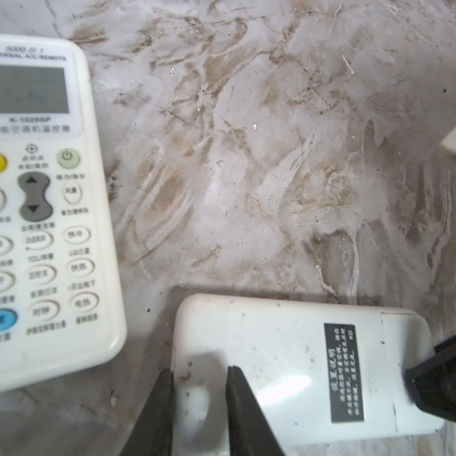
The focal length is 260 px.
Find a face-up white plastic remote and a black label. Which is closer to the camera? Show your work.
Face-up white plastic remote: at (41, 304), depth ≈ 8.4 cm
Black label: at (342, 355), depth ≈ 11.4 cm
Compare the depths: 8.4 < 11.4
Closer: face-up white plastic remote
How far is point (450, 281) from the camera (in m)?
0.167
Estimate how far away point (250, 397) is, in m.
0.077
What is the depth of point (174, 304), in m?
0.119
